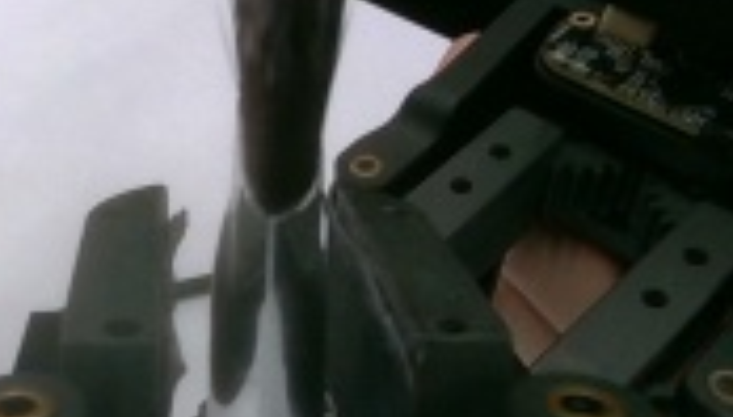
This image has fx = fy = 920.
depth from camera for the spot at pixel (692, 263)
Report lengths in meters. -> 0.144
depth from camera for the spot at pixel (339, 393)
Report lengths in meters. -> 0.105
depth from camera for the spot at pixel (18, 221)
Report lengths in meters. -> 0.308
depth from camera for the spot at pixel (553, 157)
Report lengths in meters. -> 0.162
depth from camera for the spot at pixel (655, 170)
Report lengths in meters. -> 0.158
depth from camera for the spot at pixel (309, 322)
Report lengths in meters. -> 0.086
